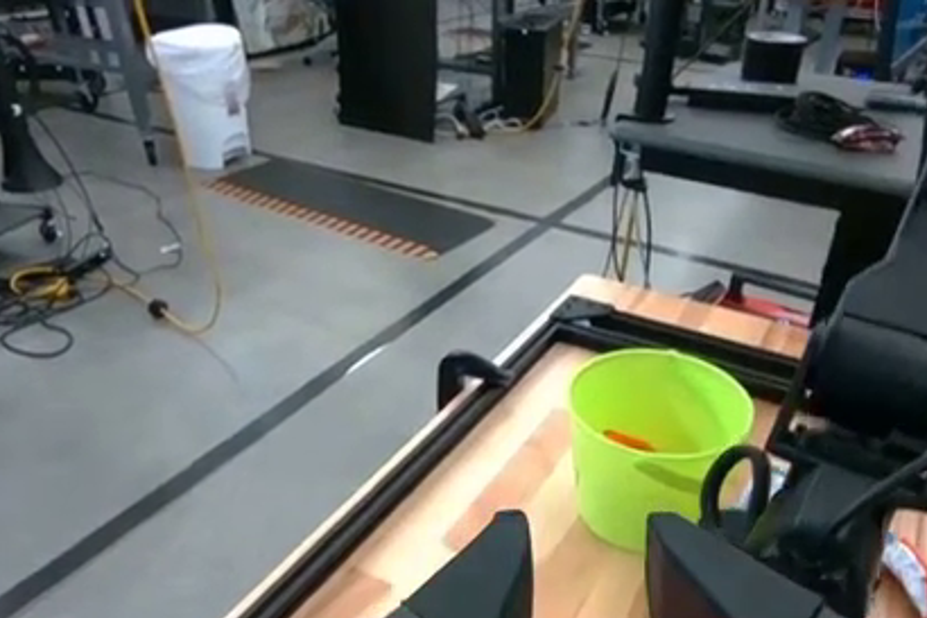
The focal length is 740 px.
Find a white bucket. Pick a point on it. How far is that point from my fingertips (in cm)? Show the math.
Where the fingertips would meet: at (592, 542), depth ~ 11.0 cm
White bucket: at (197, 57), depth ~ 351.0 cm
Ahead = object depth - fingertip depth = 351.0 - 11.0 = 340.0 cm
Right of the fingertips ~ -158.8 cm
Down from the fingertips ~ -174.1 cm
Total distance = sqrt(ahead**2 + right**2 + down**2) = sqrt(340.0**2 + (-158.8)**2 + (-174.1)**2) = 413.7 cm
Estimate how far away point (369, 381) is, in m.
2.304
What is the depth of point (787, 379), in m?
0.803
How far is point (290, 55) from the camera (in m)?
5.698
